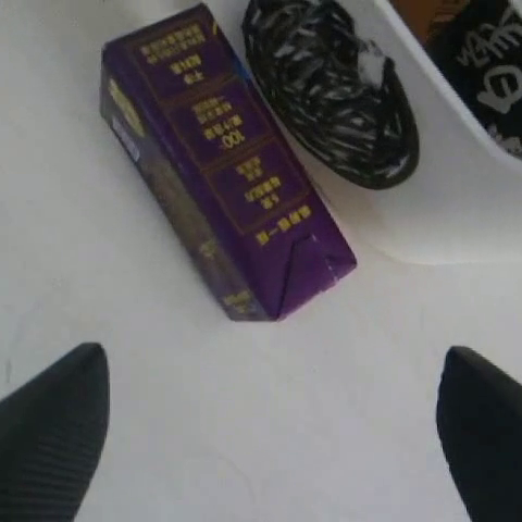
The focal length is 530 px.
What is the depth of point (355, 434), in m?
0.201
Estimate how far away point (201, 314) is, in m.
0.188
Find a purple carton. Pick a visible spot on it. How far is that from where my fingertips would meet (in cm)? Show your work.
Where the fingertips would meet: at (282, 380), depth ~ 12.0 cm
Purple carton: at (227, 164), depth ~ 14.9 cm
Forward = object depth - fingertip depth = 14.9 - 12.0 = 2.9 cm
Right of the fingertips ~ -1.5 cm
Down from the fingertips ~ -5.2 cm
Distance = sqrt(forward**2 + right**2 + down**2) = sqrt(2.9**2 + (-1.5)**2 + (-5.2)**2) = 6.1 cm
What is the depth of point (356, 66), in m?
0.140
